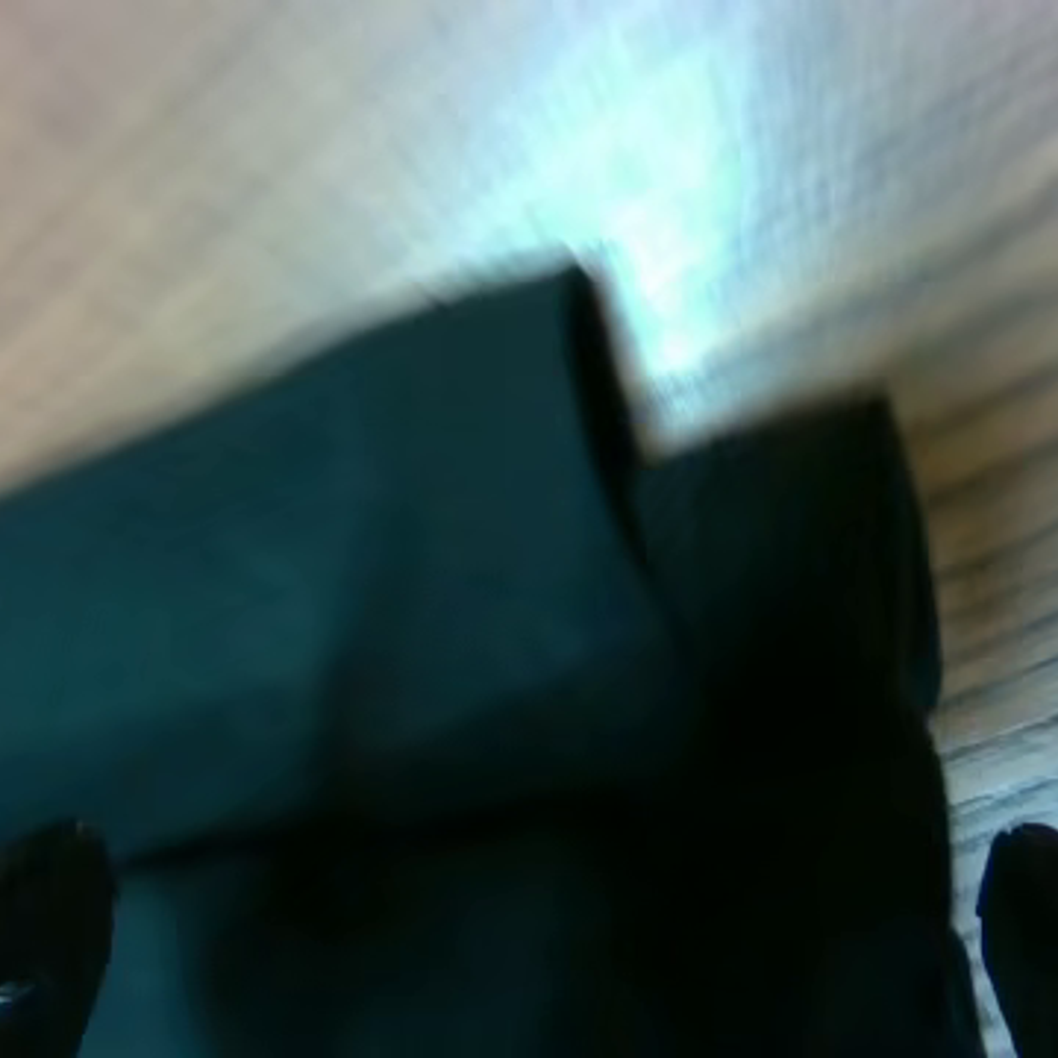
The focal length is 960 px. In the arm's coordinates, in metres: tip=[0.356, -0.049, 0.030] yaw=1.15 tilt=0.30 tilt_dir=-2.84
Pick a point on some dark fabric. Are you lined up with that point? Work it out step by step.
Dark fabric: pixel (465, 689)
Spot straight below the gripper: (601, 718)
Error right in the image ≈ -0.020 m
Error up in the image ≈ 0.002 m
Image right, in the arm's axes = (cos(yaw), sin(yaw)) = (cos(1.15), sin(1.15)) = (0.408, 0.913)
Image up, in the arm's axes = (-sin(yaw), cos(yaw)) = (-0.913, 0.408)
Move = error right · image right + error up · image up = -0.020 · (0.408, 0.913) + 0.002 · (-0.913, 0.408) = (-0.010, -0.017) m
Target = tip + move = (0.356, -0.049) + (-0.010, -0.017) = (0.346, -0.066) m
Distance to move = √((-0.010)² + (-0.017)²) = 0.01972 m
Lined up (within 0.02 m)? 0.01972 < 0.02, so yes
